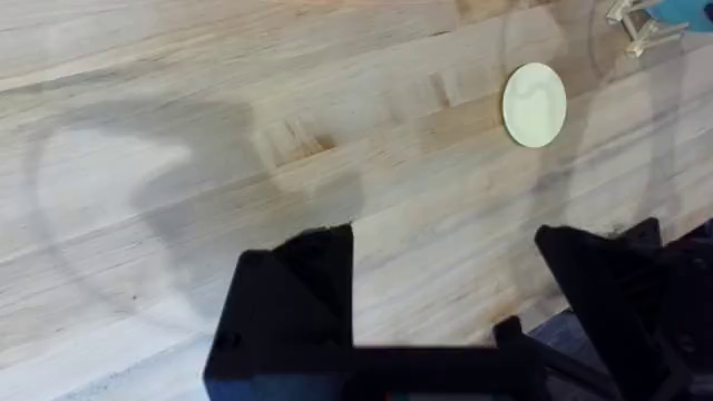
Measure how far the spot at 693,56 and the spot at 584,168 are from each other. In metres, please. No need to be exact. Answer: 0.31 metres
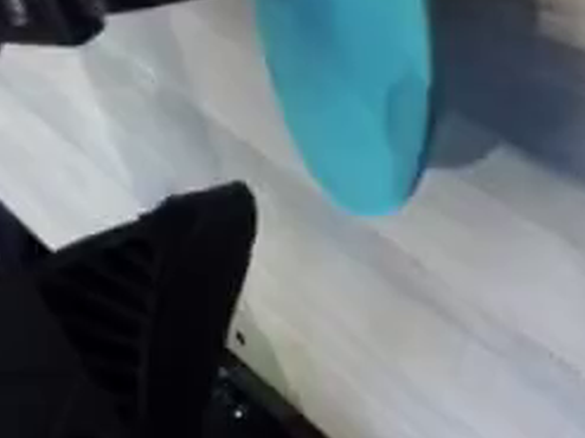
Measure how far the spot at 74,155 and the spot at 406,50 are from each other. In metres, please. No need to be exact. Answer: 0.35 metres
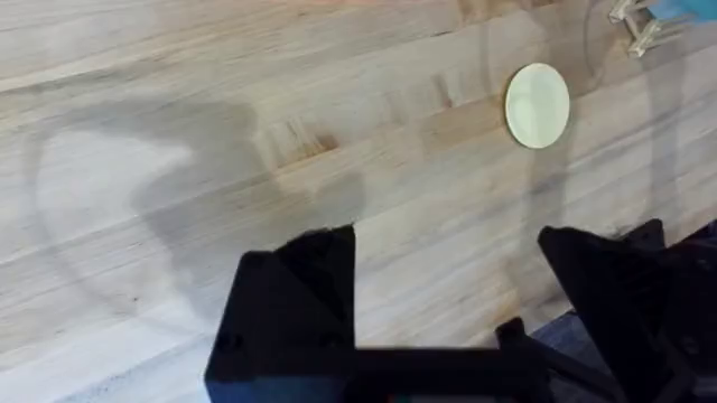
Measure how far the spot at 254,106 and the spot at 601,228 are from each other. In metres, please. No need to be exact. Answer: 0.56 metres
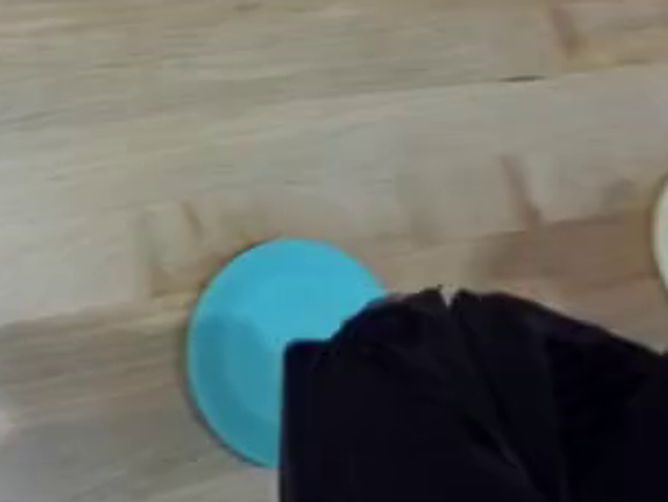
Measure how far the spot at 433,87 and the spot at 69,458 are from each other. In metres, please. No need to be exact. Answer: 0.29 metres
